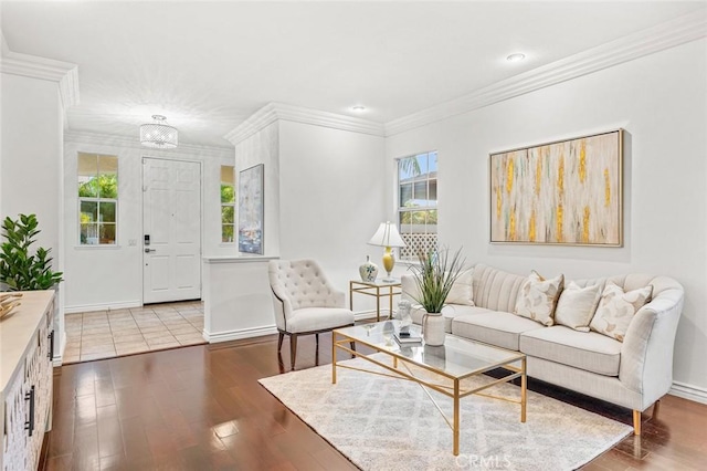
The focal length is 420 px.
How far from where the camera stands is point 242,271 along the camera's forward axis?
468 centimetres

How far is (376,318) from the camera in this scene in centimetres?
555

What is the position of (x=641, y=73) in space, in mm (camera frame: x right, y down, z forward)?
(2169, -1220, 3180)

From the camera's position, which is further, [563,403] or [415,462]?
[563,403]

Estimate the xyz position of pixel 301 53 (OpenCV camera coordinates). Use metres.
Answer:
(-0.43, -1.48, 3.43)

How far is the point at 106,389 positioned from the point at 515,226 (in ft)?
12.2

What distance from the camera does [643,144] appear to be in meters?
3.16

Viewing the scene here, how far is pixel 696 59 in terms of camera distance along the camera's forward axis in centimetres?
290

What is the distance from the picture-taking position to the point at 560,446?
227 cm

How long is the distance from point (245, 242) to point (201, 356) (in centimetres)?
210

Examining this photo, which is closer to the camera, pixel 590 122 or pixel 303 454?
pixel 303 454

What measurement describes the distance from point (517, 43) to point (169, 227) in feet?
18.7

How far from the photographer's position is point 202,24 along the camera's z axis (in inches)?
116

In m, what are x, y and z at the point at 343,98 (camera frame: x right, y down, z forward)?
(-0.11, -1.49, 4.59)

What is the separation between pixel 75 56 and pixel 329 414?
3471 mm

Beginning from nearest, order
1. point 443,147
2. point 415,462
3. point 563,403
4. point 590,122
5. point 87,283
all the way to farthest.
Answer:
point 415,462, point 563,403, point 590,122, point 443,147, point 87,283

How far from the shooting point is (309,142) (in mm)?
5090

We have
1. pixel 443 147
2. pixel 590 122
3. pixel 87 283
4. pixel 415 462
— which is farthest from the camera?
pixel 87 283

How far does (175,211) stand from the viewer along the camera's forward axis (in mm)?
6859

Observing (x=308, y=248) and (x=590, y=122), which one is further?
(x=308, y=248)

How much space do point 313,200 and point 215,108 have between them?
1.55 metres

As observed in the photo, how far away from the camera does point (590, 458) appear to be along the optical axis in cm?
216

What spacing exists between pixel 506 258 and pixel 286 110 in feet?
9.50
